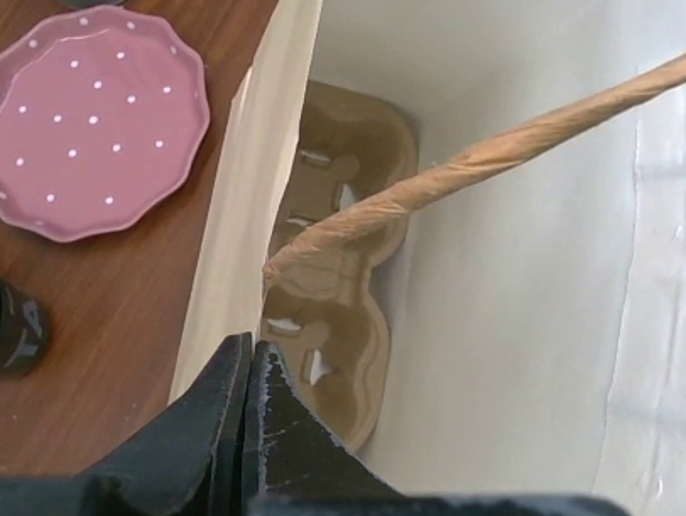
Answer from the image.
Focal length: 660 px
- the point at (188,126)-the point at (396,164) closer to camera: the point at (396,164)
- sensor-to-point at (147,144) distance: 498 mm
- dist the point at (396,164) to the bag at (533,290): 142 mm
- the bag at (533,290) z-depth: 285 mm
- distance camera to the point at (112,246): 489 mm
